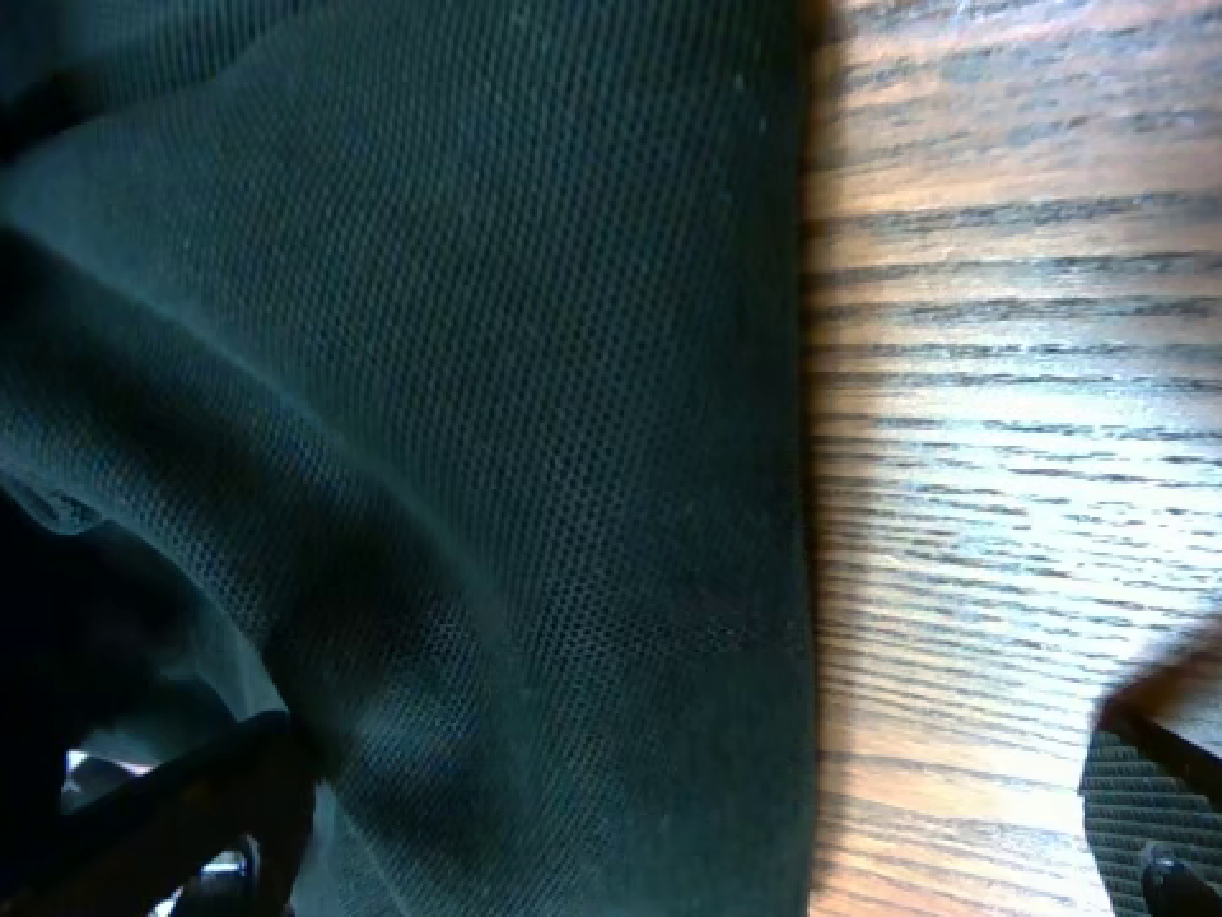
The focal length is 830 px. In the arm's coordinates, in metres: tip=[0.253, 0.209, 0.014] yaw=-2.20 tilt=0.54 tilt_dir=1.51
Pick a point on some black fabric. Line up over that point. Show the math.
Black fabric: pixel (357, 347)
Where the gripper would land: (742, 674)
Gap right in the picture: about -0.039 m
Gap up in the picture: about 0.042 m
Picture right, in the arm's axes = (cos(yaw), sin(yaw)) = (cos(-2.20), sin(-2.20)) = (-0.589, -0.808)
Picture up, in the arm's axes = (-sin(yaw), cos(yaw)) = (0.808, -0.589)
Move = gap right * picture right + gap up * picture up = -0.039 * (-0.589, -0.808) + 0.042 * (0.808, -0.589) = (0.057, 0.007) m
New position = tip + move = (0.253, 0.209) + (0.057, 0.007) = (0.310, 0.216) m
Distance to move = sqrt(0.057^2 + 0.007^2) = 0.057 m
Already lined up (within 0.02 m)? 0.057 >= 0.02, so no
